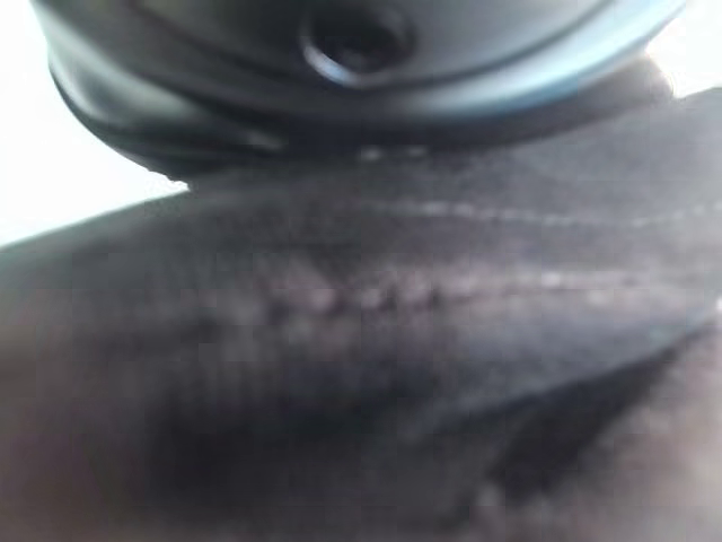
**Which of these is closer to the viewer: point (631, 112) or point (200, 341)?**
point (200, 341)

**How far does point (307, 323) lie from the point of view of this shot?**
0.050 metres

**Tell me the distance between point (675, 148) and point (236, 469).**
0.098 metres

